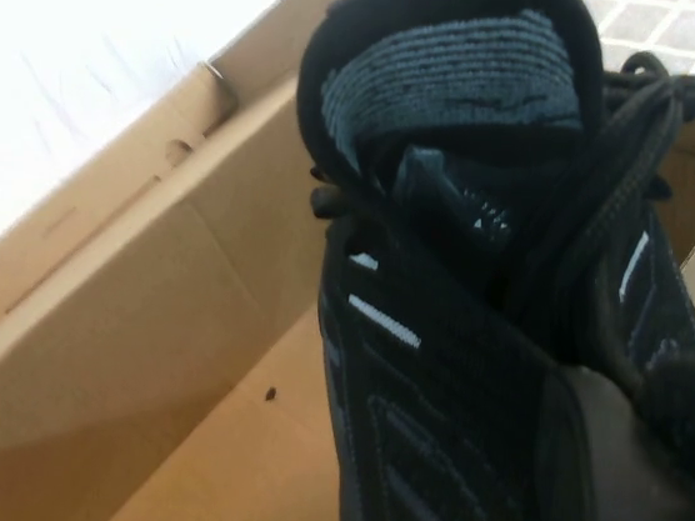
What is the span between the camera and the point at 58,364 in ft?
1.107

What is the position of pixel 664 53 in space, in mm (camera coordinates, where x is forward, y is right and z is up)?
(513, 209, 137)

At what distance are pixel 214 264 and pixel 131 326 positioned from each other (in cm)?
5.2

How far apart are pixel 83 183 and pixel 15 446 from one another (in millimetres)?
233

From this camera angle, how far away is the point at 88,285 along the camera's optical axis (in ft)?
1.101

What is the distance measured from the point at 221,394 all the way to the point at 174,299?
0.075 meters

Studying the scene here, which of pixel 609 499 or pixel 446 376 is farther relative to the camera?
pixel 446 376

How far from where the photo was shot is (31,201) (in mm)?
504

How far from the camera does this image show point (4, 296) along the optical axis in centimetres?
50.0

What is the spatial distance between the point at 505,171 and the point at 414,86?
24 mm

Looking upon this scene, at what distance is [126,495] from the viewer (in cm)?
39.7

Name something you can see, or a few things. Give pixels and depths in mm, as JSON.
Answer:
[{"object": "shoe box", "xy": [158, 325], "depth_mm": 370}]

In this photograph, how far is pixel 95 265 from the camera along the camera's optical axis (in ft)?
1.122

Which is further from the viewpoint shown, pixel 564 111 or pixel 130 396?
pixel 130 396

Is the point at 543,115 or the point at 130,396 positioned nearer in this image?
the point at 543,115

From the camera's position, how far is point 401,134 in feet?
0.441

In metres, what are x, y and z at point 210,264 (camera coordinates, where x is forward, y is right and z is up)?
(0.380, -0.069, -0.002)

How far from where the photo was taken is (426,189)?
0.139m
